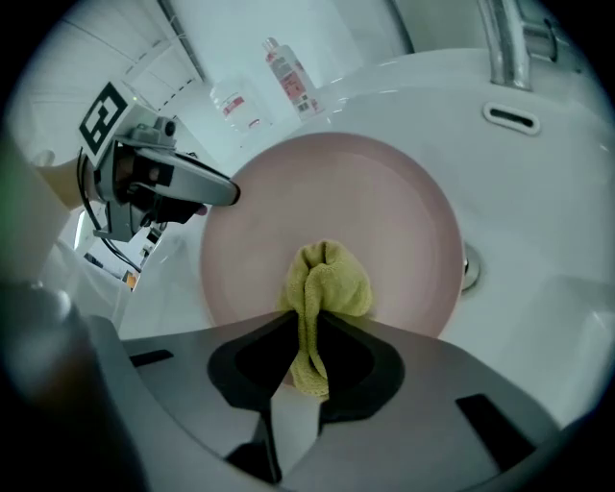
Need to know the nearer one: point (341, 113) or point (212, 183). point (212, 183)
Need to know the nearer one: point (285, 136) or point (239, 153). point (285, 136)
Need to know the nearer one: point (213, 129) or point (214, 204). point (214, 204)
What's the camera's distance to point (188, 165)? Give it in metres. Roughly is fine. approx. 0.09 m
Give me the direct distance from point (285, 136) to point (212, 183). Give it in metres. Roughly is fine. approx. 0.21 m
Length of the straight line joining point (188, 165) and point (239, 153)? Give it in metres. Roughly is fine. approx. 0.36 m
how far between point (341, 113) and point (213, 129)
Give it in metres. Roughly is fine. approx. 1.36 m
